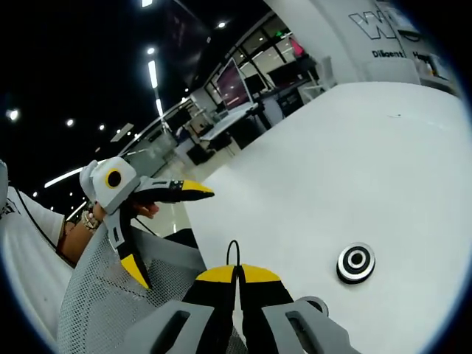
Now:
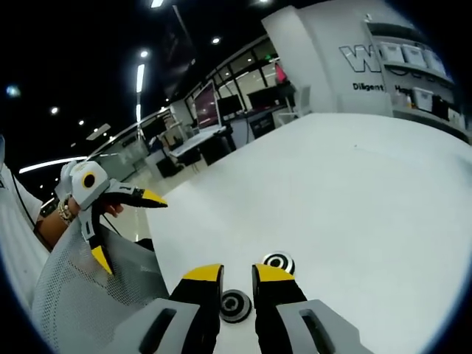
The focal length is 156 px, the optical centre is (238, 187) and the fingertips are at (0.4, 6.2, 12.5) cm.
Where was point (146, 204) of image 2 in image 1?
[186, 198]
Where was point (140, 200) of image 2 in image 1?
[180, 193]
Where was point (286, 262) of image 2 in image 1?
[368, 258]
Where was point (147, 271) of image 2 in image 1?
[192, 271]
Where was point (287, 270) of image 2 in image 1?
[370, 267]
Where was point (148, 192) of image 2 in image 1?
[188, 183]
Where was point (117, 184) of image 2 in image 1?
[149, 180]
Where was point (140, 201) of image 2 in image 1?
[179, 195]
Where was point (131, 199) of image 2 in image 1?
[169, 193]
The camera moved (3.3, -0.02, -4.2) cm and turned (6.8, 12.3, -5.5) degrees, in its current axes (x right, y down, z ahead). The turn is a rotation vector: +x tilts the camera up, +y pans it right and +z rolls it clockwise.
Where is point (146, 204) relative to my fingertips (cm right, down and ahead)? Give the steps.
Same point in image 1: (186, 198)
Lens distortion: too large to triangulate
Depth ≈ 23.2 cm
Right of the camera ≈ -15.6 cm
Down from the camera ≈ 3.0 cm
From the fingertips = (right, down, depth) - fingertips = (-15.6, 3.0, 23.2) - (0.4, 6.2, 12.5) = (-16.0, -3.2, 10.7) cm
Would closing now pinch that exact spot? no
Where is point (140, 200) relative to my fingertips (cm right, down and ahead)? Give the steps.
Same point in image 1: (180, 193)
Lens distortion: too large to triangulate
Depth ≈ 22.6 cm
Right of the camera ≈ -16.5 cm
Down from the camera ≈ 2.2 cm
From the fingertips = (right, down, depth) - fingertips = (-16.5, 2.2, 22.6) - (0.4, 6.2, 12.5) = (-16.9, -4.0, 10.1) cm
Would closing now pinch that exact spot? no
